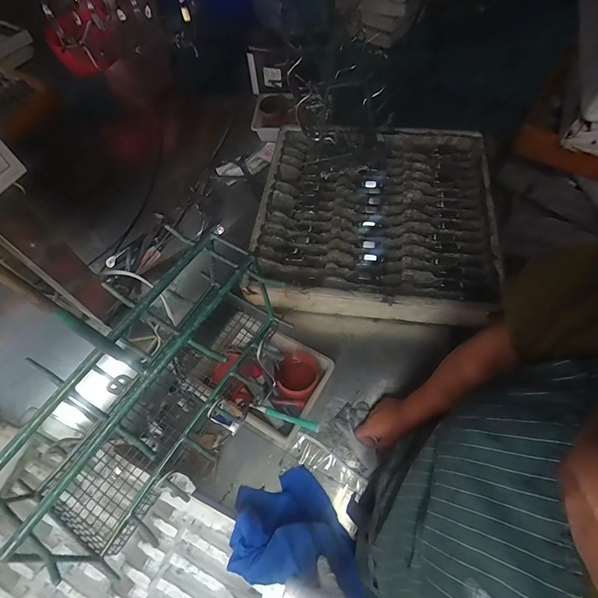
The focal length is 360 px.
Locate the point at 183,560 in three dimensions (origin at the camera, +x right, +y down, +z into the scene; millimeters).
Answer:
(-180, 407, 560)

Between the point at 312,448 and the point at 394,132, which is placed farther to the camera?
the point at 394,132

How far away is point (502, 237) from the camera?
1171mm

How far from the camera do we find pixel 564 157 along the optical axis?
32.58 inches

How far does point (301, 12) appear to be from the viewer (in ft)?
3.306

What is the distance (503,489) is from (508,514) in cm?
1.5

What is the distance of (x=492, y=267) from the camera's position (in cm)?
74.7

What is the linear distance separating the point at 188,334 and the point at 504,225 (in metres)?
1.147

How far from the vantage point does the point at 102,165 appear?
107.6 centimetres

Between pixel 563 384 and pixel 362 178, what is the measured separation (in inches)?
30.43

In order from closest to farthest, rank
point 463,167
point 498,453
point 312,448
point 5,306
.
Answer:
1. point 498,453
2. point 312,448
3. point 463,167
4. point 5,306

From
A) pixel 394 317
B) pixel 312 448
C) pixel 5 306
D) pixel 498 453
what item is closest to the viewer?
pixel 498 453

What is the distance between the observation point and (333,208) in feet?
2.865

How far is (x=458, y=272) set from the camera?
76.8 cm

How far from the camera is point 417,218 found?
83.3 cm

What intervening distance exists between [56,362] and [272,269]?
1.618ft

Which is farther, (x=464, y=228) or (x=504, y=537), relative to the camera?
(x=464, y=228)

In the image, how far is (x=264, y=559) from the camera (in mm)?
503

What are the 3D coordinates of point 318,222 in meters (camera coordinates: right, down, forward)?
(0.048, -0.186, 0.874)

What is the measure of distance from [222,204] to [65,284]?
0.439 meters

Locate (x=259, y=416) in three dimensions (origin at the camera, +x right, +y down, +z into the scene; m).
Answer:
(-0.075, 0.222, 0.684)

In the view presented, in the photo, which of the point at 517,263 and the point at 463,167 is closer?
the point at 463,167

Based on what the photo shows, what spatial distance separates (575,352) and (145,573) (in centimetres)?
62.1
